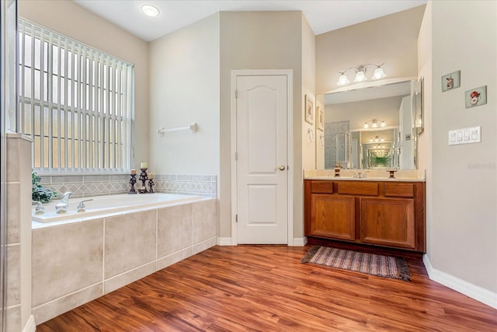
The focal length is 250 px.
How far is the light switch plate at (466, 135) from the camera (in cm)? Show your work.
Edge pixels: (447, 137), (481, 134)
Actual size ≈ 23.5 cm
Size in pixels = √((481 − 447)² + (137 − 134)²) = 34 px
Depth = focal length × actual size / size in pixels = 250 × 23.5 / 34 = 172.8 cm
